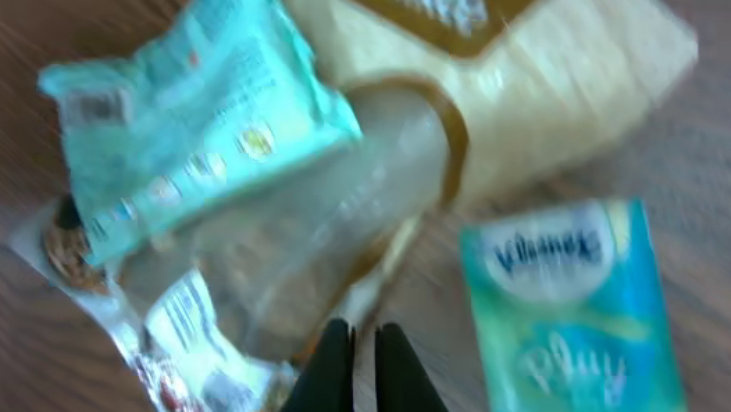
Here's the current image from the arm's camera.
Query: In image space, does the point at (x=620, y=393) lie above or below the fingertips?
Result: below
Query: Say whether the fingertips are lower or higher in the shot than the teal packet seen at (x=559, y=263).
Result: lower
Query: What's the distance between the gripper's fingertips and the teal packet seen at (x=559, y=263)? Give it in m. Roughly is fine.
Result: 0.06m
